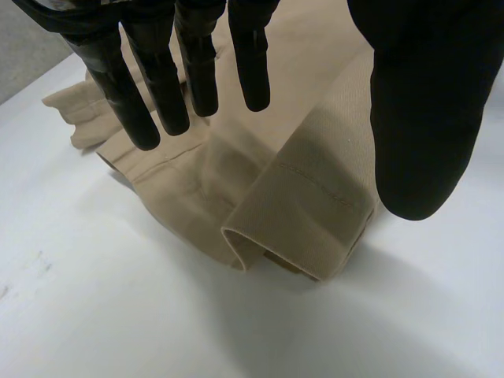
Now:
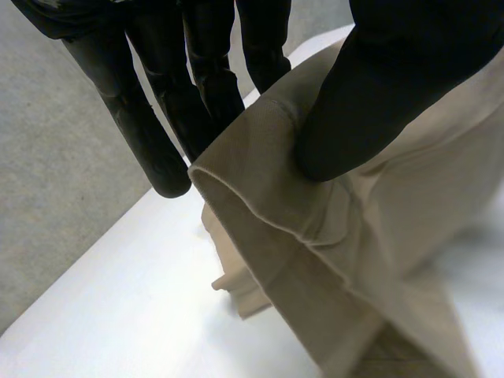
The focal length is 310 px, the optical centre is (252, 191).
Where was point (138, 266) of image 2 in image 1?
[9, 148]
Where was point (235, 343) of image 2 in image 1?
[93, 212]
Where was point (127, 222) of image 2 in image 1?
[10, 106]
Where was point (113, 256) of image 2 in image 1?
out of view
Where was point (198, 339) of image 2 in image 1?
[53, 212]
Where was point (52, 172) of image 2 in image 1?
out of view
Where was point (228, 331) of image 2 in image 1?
[90, 200]
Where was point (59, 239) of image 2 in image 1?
out of view
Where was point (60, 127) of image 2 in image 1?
out of view
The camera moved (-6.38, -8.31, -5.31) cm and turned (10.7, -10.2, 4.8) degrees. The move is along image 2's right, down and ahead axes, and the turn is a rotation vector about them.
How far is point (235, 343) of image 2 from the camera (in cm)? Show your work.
Same point in image 1: (93, 212)
Lens distortion: small
Corrected for the turn = (93, 212) rotated by (-10.7, 10.2, -4.8) degrees = (158, 279)
Parallax in x = 158 - 235 = -77 px
Pixels from centre = 158 - 252 = -94 px
Depth = (focal length × move right - pixels from centre × move ahead) / parallax = (310 × (-6.38) - (-94) × (-5.31)) / (-77) = (-1977.8 - 499.14) / (-77) = -2476.94 / (-77) = 32.2 cm
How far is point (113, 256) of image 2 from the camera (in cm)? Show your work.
Same point in image 1: out of view, so can't triangulate
Depth ≈ 65.1 cm
